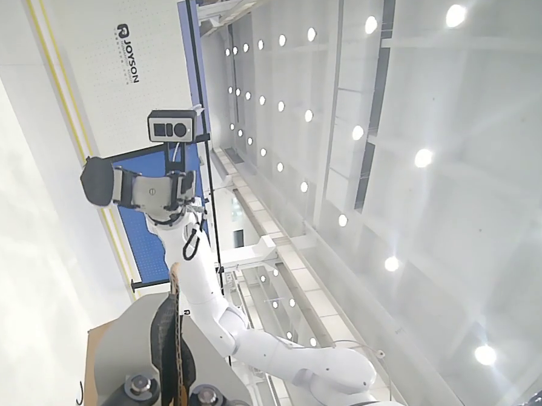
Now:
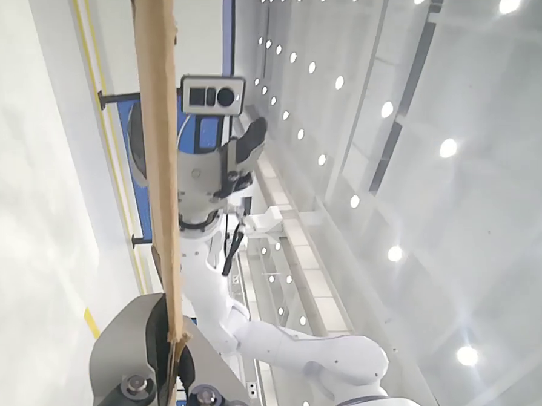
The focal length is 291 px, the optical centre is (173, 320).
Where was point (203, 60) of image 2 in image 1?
hidden
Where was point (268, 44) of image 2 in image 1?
[237, 92]
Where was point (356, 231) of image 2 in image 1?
[349, 247]
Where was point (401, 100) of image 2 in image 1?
[369, 121]
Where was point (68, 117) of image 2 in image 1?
[63, 183]
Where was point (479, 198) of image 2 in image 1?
[462, 199]
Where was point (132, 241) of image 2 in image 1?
[132, 286]
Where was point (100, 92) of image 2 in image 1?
[88, 157]
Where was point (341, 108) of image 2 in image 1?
[315, 137]
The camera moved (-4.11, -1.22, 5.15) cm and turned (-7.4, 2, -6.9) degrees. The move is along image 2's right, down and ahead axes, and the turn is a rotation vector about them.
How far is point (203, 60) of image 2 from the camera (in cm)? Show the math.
Match in image 1: hidden, so can't triangulate
Depth by eye ≈ 222.5 cm
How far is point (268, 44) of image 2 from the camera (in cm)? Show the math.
Match in image 1: (237, 92)
Lens distortion: too large to triangulate
Depth by eye ≈ 562.8 cm
